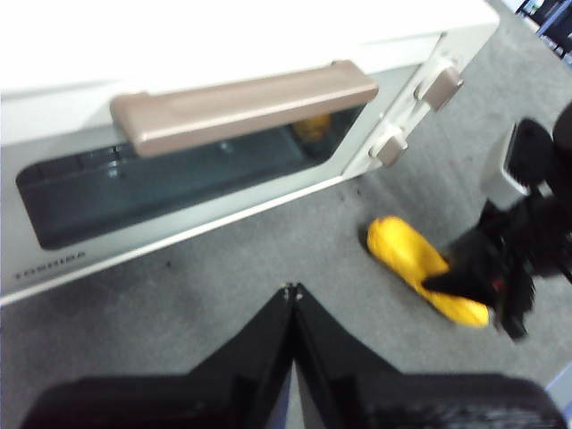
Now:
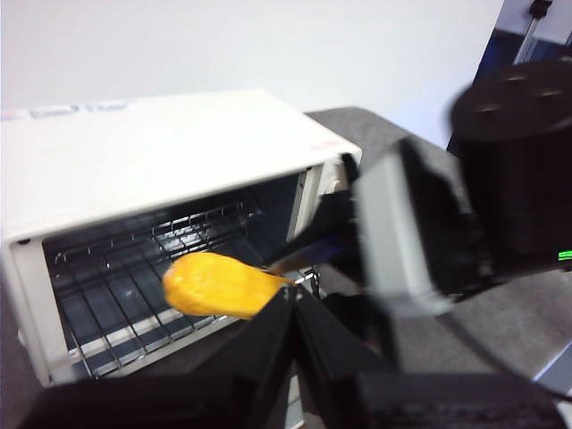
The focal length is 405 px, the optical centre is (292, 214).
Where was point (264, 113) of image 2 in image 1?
out of view
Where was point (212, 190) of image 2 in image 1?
[268, 67]
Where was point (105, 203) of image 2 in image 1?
[74, 61]
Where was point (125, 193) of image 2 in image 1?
[113, 46]
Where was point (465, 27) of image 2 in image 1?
out of view
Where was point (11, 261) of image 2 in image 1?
out of view
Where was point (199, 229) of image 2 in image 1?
hidden
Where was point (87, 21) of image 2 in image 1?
out of view
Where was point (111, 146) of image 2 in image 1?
out of view
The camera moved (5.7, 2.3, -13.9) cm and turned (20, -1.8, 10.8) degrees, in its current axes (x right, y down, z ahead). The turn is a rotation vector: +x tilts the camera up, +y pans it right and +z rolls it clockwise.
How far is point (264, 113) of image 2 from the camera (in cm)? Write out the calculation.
In image 1: out of view, so can't triangulate
Estimated depth ≈ 49.8 cm
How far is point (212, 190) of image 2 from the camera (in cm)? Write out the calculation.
In image 1: (268, 67)
Lens distortion: small
Corrected for the turn = (268, 67) rotated by (-20, 1.8, -10.8) degrees = (269, 219)
Disparity in x = 269 − 212 = 57 px
Pixels from centre = 269 − 292 = -23 px
Depth = (focal length × move right − pixels from centre × move ahead) ÷ disparity = (405 × 5.7 − (-23) × (-13.9)) ÷ 57 = (2308.5 − 319.7) ÷ 57 = 1988.8 ÷ 57 = 34.9 cm
